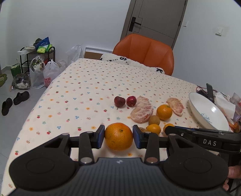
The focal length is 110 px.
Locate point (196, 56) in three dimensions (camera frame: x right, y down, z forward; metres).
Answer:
(0.959, -0.562, 1.088)

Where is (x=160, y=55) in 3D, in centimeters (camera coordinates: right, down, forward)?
(30.6, -34.4, 76.2)

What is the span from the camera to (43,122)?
0.555ft

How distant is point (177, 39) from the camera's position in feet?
4.757

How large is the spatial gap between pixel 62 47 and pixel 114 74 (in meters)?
1.543

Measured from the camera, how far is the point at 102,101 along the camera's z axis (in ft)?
0.848

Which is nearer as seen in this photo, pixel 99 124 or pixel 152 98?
pixel 99 124

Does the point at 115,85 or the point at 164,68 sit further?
the point at 164,68

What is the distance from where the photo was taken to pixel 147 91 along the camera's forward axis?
0.350m

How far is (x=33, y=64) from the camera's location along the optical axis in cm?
117.6

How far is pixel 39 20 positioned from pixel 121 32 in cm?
134.4

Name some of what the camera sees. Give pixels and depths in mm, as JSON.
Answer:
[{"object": "table", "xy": [90, 84], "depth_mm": 304}]

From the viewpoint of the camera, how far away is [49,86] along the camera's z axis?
25.9 cm

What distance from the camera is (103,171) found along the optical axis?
0.162 feet

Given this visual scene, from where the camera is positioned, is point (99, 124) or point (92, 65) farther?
point (92, 65)

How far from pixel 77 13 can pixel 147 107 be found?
5.517 ft

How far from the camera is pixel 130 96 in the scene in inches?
10.33

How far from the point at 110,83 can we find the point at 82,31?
1477 mm
